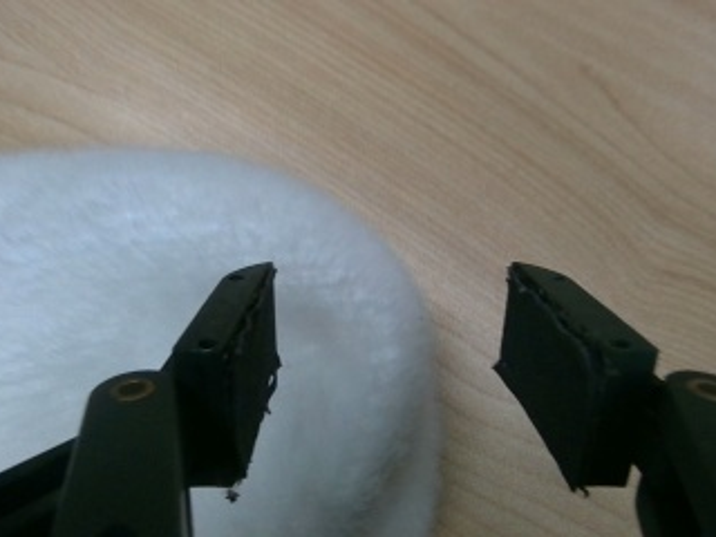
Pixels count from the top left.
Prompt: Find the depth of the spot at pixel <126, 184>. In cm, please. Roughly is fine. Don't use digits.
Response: fifteen centimetres

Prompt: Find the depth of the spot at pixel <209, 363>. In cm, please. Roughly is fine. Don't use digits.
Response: seven centimetres

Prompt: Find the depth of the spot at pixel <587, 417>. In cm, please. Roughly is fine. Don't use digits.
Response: seven centimetres

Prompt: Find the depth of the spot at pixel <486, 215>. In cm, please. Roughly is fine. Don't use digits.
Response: fifteen centimetres

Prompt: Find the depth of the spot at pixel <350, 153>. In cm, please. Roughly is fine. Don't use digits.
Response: sixteen centimetres

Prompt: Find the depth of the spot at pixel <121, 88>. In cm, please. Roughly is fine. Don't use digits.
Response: sixteen centimetres

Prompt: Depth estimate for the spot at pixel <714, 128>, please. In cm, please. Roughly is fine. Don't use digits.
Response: sixteen centimetres

